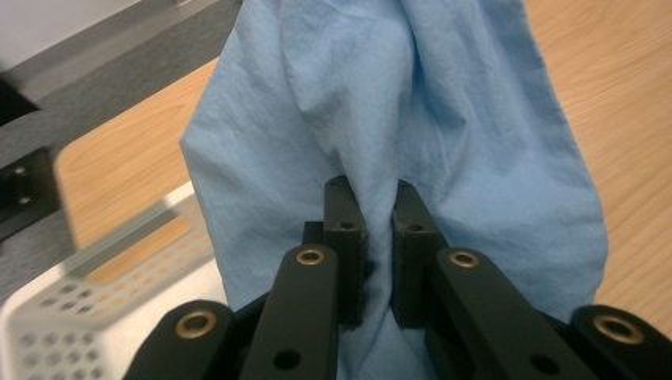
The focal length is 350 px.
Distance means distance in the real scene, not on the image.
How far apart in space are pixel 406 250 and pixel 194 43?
155.4 centimetres

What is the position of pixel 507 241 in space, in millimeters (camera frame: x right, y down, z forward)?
(44, 13, 88)

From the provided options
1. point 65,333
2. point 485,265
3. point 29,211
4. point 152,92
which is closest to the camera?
point 485,265

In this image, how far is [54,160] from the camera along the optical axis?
4.031 feet

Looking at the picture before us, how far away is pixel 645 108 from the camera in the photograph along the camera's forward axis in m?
0.29

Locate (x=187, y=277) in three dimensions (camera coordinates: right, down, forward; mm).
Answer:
(-125, 74, 288)

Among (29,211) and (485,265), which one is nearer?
(485,265)

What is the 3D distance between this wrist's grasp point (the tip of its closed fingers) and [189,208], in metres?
0.17

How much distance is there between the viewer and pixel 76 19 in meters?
1.41

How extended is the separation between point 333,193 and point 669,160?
0.32 m

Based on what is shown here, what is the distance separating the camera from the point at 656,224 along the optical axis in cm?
25.2

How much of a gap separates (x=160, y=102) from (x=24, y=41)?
154.5 cm

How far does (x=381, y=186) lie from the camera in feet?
0.28

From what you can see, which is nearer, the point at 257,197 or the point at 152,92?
the point at 257,197

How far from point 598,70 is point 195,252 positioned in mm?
392

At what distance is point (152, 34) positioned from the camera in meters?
1.45

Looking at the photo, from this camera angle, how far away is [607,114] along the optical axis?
0.29 meters

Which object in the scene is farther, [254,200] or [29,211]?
[29,211]

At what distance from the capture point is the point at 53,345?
0.24 metres

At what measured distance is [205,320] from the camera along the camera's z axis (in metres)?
0.06

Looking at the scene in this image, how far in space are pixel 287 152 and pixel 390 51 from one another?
44 millimetres

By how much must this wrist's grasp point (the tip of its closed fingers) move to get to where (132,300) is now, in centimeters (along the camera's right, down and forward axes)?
(-17.5, 8.2, 16.4)

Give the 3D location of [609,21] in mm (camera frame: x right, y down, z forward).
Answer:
(268, -166, 335)

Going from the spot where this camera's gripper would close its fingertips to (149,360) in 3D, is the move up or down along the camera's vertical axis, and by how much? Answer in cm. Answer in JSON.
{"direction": "down", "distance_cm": 1.8}

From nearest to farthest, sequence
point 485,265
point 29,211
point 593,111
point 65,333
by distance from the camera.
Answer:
point 485,265
point 65,333
point 593,111
point 29,211

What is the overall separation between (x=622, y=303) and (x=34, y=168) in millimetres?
1609

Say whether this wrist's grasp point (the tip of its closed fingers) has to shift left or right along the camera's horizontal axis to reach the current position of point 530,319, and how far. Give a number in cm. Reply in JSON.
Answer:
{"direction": "right", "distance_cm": 2.2}
